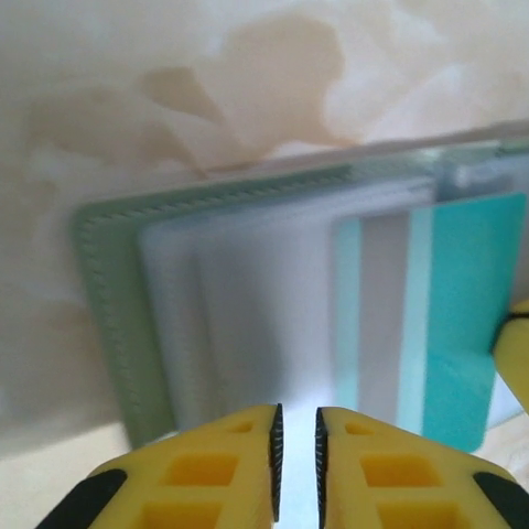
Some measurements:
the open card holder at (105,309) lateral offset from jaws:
39 millimetres to the left.
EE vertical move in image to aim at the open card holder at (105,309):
Up.
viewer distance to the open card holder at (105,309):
86 millimetres.
